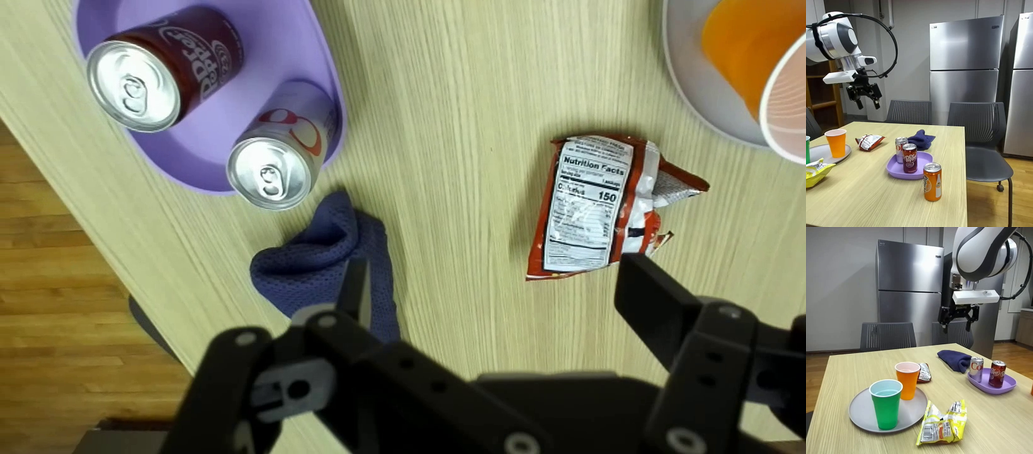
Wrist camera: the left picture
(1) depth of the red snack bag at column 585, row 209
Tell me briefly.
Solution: Roughly 0.359 metres from the viewpoint.
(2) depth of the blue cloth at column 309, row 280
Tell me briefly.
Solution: Roughly 0.404 metres from the viewpoint.
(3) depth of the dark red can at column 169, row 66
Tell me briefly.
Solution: Roughly 0.263 metres from the viewpoint.
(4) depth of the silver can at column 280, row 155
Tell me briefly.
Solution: Roughly 0.289 metres from the viewpoint.
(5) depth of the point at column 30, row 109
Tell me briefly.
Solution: Roughly 0.403 metres from the viewpoint.
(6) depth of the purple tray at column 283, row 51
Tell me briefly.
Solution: Roughly 0.354 metres from the viewpoint.
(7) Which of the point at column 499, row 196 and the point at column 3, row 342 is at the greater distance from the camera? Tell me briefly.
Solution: The point at column 3, row 342, I'd say.
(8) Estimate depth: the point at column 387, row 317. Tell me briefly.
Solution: That's 0.468 metres.
